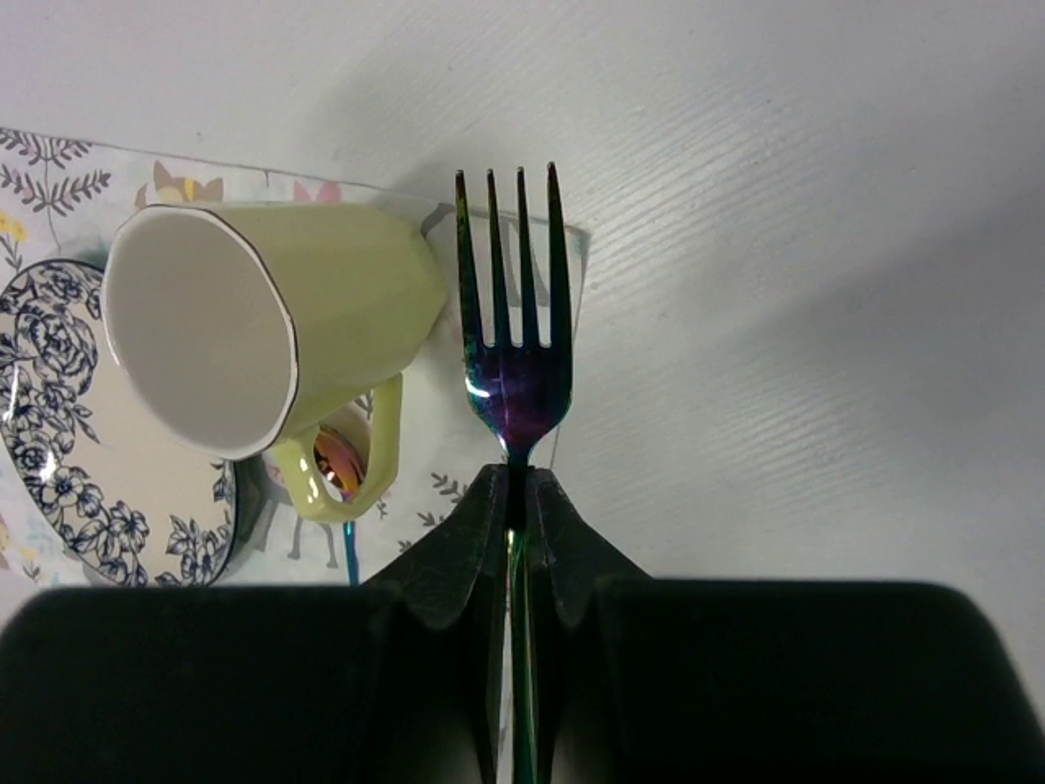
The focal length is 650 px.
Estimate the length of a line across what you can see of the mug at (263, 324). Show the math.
Real span ≈ 8.7 cm
Edge pixels: (226, 457), (298, 204)
Span in the image = sqrt((298 - 226)^2 + (457 - 204)^2) = 263 px
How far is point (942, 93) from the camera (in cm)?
19.5
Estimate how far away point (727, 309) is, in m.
0.239
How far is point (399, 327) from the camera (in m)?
0.240
